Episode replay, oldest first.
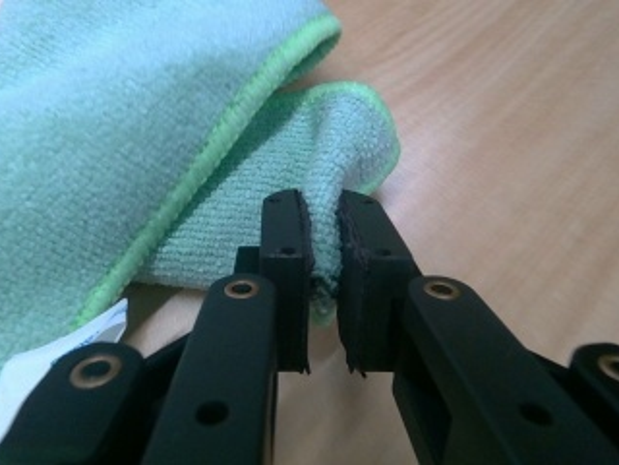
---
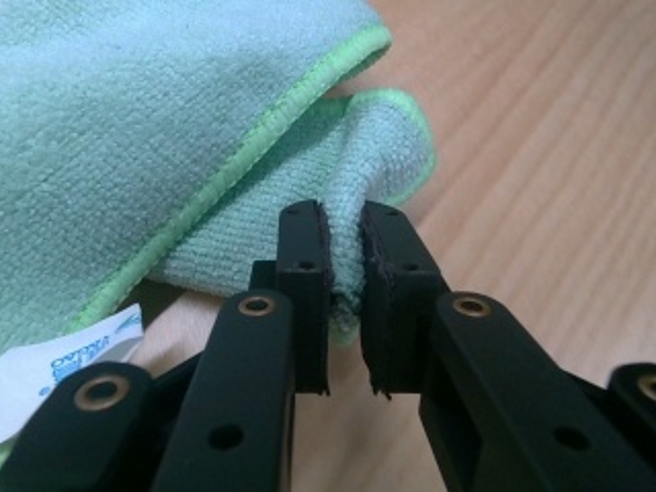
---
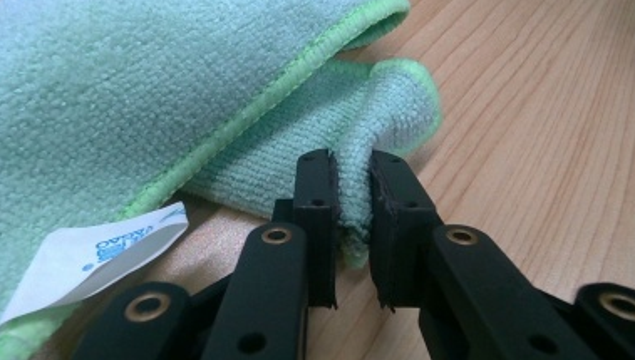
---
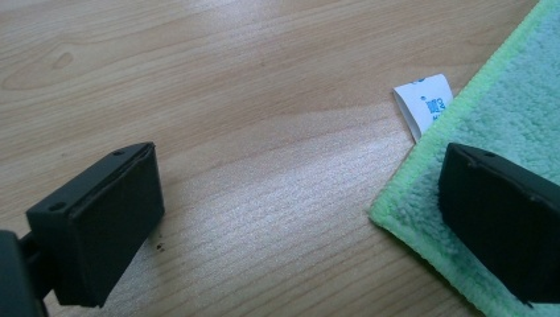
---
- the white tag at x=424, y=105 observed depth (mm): 114
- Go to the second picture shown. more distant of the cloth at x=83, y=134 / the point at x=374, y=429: point at x=374, y=429
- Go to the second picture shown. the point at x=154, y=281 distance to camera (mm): 121
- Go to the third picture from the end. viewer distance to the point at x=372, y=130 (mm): 107
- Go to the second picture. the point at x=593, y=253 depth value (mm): 144
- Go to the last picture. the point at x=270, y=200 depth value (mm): 98
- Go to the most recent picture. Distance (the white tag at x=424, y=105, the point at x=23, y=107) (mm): 157
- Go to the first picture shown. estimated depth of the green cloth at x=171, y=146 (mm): 100
